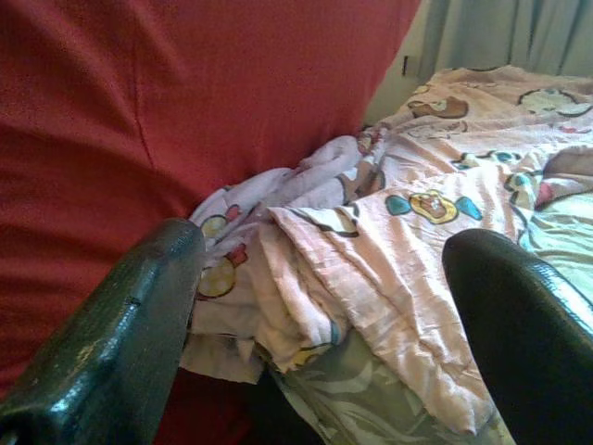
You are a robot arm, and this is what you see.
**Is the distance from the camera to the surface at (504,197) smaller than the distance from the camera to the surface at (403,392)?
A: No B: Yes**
A

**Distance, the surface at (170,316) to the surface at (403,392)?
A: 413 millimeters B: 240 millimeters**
A

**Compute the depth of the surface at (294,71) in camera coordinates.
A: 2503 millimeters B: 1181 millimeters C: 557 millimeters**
C

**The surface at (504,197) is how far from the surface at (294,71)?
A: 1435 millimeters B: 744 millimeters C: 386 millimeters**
C

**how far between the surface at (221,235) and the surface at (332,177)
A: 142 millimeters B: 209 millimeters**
B

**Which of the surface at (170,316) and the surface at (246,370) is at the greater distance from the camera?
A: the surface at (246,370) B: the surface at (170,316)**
A

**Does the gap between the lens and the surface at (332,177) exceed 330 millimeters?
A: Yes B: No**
A

